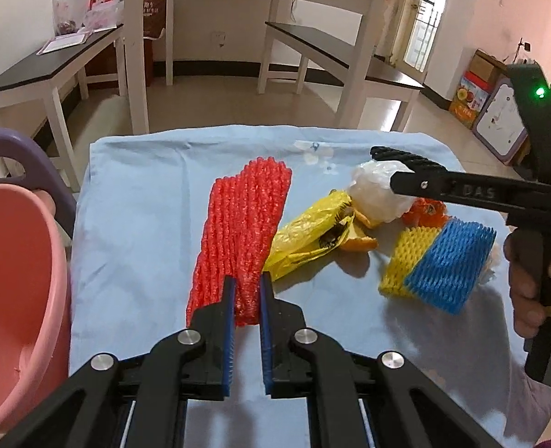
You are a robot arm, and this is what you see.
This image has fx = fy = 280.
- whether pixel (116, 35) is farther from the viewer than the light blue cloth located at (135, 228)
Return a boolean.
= True
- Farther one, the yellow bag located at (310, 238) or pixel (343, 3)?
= pixel (343, 3)
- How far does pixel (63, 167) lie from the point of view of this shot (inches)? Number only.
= 28.6
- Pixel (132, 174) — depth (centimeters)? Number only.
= 24.3
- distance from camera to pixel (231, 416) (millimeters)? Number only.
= 139
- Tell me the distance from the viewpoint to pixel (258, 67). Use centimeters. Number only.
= 168.1
